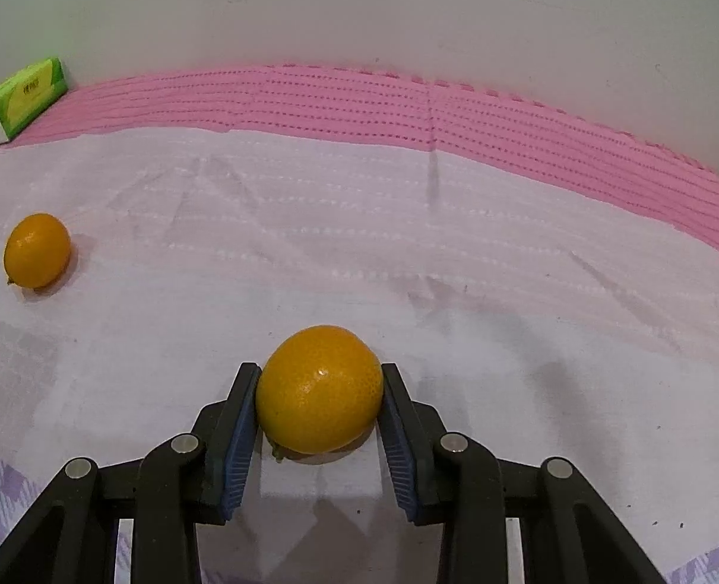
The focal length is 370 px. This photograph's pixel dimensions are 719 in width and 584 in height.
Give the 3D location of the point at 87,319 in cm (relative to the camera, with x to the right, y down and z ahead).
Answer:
(-12.1, 1.3, 13.1)

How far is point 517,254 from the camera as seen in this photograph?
6.92 inches

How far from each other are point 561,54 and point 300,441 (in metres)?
0.40

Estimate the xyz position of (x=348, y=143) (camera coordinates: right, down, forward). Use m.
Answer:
(-0.006, -0.098, 0.228)

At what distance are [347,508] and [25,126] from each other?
19.56 inches

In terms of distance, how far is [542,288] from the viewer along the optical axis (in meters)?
0.16

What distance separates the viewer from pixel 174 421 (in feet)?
0.37

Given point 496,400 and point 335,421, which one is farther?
point 496,400

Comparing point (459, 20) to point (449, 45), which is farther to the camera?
point (449, 45)

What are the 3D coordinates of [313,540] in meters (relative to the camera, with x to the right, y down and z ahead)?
(-0.012, 0.077, 0.094)

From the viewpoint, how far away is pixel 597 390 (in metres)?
0.13

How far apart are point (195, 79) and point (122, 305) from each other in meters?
0.28

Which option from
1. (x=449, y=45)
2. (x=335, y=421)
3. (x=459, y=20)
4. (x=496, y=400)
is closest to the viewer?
(x=335, y=421)

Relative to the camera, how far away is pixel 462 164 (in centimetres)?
22.3

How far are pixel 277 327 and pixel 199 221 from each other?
79 mm

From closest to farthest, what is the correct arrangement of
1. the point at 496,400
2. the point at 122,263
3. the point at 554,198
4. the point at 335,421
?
the point at 335,421 < the point at 496,400 < the point at 122,263 < the point at 554,198

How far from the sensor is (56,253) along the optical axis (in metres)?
0.13

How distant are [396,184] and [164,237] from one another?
0.13m

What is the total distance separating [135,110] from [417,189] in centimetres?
26.7

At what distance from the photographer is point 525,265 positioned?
0.17 m

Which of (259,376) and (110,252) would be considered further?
(110,252)

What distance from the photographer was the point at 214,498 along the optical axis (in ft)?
0.20

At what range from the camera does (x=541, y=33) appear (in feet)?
0.85
